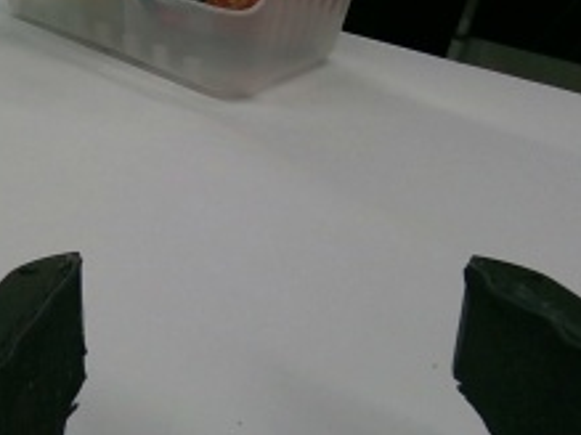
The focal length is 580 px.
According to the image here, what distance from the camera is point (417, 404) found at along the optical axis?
0.572 ft

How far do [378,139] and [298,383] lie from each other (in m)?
0.182

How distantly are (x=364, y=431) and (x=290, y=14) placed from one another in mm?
247

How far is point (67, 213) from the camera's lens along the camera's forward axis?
8.74 inches

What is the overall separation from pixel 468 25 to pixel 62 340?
1.678m

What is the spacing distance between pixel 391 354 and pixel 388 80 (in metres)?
0.252

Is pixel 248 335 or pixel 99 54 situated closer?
pixel 248 335

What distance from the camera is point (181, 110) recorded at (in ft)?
1.035

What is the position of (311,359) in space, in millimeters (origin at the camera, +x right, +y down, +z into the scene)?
(6, 45, 182)

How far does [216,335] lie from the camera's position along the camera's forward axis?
0.182m

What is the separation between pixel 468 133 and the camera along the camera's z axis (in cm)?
34.5

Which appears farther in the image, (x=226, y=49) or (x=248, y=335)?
(x=226, y=49)

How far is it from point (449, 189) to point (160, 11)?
18.4 centimetres

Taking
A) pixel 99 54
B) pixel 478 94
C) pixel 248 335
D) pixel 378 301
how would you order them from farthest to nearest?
pixel 478 94
pixel 99 54
pixel 378 301
pixel 248 335

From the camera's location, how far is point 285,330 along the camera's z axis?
190 mm

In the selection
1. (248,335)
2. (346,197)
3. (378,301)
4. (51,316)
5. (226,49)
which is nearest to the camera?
(51,316)

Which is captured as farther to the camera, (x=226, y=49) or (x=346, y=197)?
(x=226, y=49)

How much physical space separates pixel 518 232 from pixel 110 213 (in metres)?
0.176

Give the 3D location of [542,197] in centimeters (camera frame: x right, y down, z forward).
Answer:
(12.0, -0.9, 29.6)

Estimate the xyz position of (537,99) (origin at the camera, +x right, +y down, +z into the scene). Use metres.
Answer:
(0.161, -0.077, 0.409)

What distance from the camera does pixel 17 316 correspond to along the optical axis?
0.071 meters

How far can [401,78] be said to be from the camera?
1.337 ft

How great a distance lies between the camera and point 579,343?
0.075m
